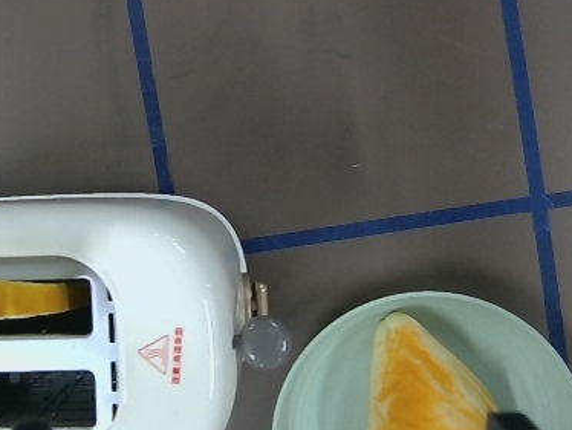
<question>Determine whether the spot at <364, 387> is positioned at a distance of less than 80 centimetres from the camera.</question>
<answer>yes</answer>
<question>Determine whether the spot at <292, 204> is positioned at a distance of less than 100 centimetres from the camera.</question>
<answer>yes</answer>
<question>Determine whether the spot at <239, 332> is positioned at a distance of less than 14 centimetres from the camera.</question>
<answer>no</answer>
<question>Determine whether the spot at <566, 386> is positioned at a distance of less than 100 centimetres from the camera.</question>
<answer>yes</answer>
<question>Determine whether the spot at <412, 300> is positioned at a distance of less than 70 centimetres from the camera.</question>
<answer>yes</answer>
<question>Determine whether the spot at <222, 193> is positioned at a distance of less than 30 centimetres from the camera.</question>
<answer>no</answer>
